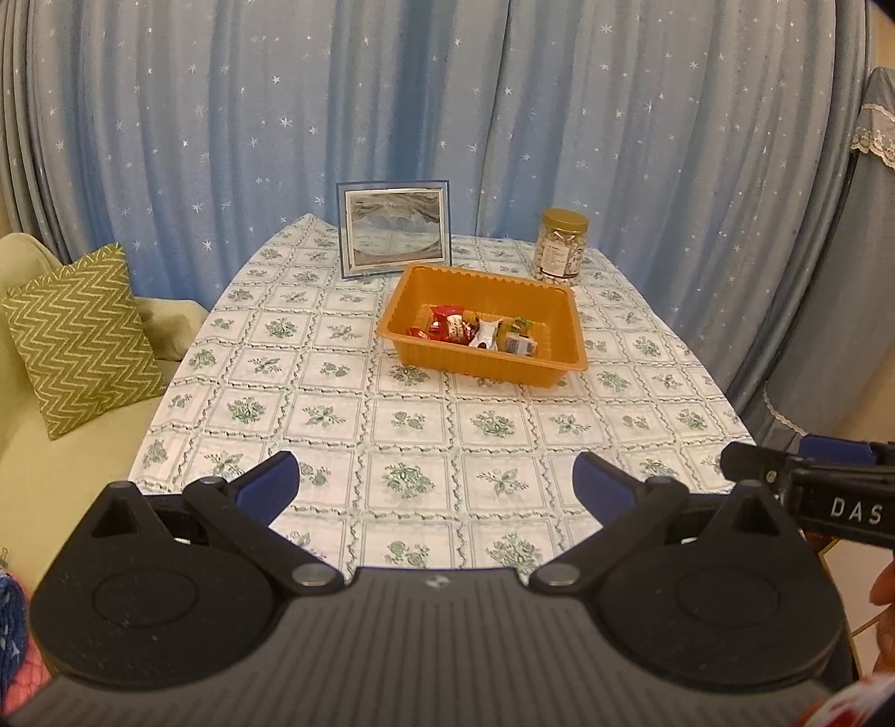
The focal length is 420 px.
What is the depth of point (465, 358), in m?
0.53
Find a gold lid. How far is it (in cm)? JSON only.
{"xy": [564, 220], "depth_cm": 75.1}
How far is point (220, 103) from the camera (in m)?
0.78
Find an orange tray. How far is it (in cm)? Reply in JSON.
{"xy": [424, 286], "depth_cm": 67.9}
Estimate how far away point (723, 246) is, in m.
1.11
